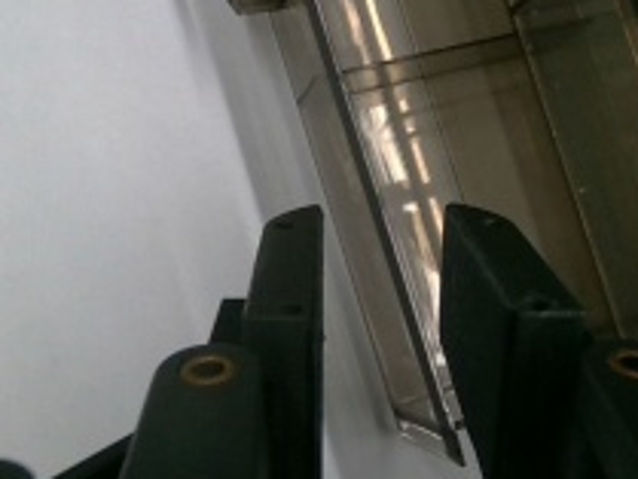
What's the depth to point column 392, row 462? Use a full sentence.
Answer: The distance between the lens and point column 392, row 462 is 152mm.
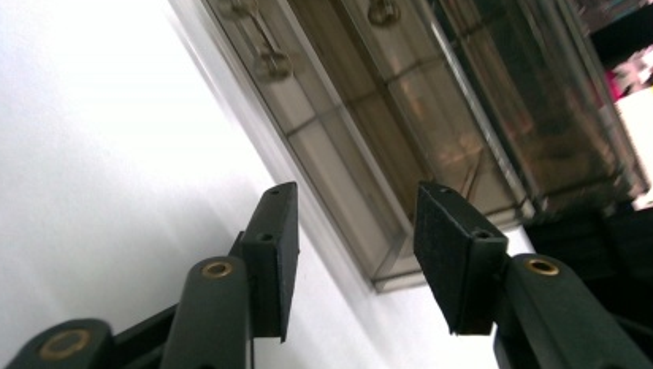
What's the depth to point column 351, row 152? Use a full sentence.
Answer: The distance between the lens and point column 351, row 152 is 170mm.
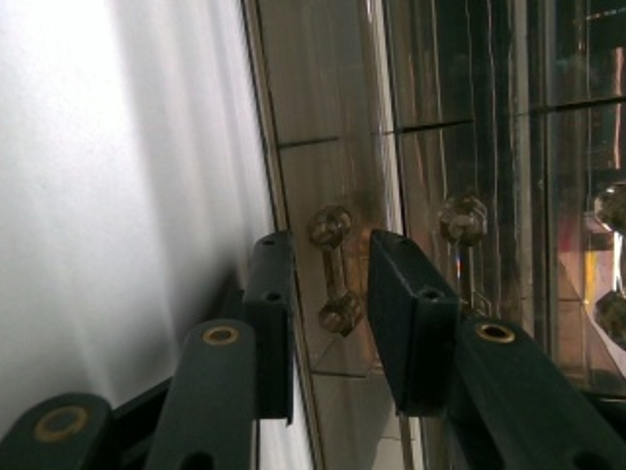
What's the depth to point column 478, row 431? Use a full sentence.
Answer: The distance between the lens and point column 478, row 431 is 63mm.
